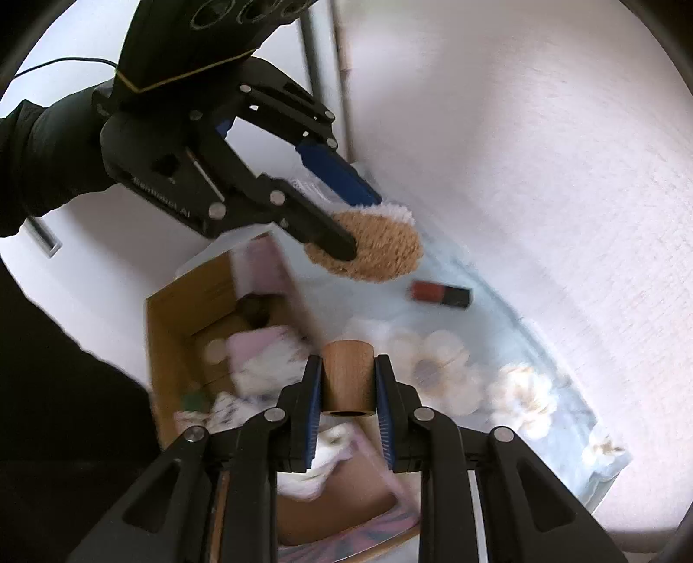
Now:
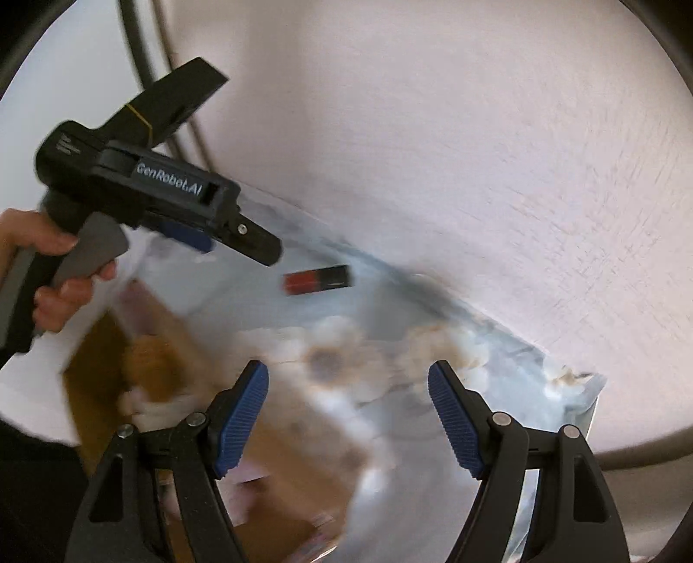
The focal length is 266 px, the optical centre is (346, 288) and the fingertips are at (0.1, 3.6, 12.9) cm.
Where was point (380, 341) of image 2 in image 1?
[479, 367]
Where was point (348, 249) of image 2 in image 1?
[475, 275]
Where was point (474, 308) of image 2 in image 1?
[561, 363]
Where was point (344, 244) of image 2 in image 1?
[473, 270]
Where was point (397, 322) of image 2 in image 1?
[498, 355]
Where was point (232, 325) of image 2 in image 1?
[351, 310]
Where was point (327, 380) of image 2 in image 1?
[426, 388]
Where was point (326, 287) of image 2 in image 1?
[447, 303]
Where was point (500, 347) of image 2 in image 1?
[566, 403]
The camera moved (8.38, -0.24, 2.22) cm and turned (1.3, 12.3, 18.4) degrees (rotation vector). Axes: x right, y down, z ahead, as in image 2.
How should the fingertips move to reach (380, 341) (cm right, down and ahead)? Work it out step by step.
Same point in image 1: (479, 367)
Lens distortion: too large to triangulate
Estimated depth ≈ 28.4 cm
Right of the camera = (x - centre x) * depth / focal length = (380 - 346) * 28.4 / 266 = 3.6 cm
Down from the camera = (y - centre y) * depth / focal length = (341 - 288) * 28.4 / 266 = 5.7 cm
Offset = (right, down, depth) - fingertips = (3.6, 5.7, 28.4) - (0.1, 3.6, 12.9) = (3.5, 2.1, 15.5) cm
If I closed now, would that point be between the fingertips? no
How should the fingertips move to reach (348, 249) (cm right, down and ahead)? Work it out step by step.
Same point in image 1: (475, 275)
Lens distortion: too large to triangulate
Estimated depth ≈ 34.4 cm
Right of the camera ≈ 0.3 cm
Down from the camera ≈ -5.2 cm
Offset = (right, down, depth) - fingertips = (0.3, -5.2, 34.4) - (0.1, 3.6, 12.9) = (0.2, -8.8, 21.5) cm
If I closed now, would that point be between the fingertips? no
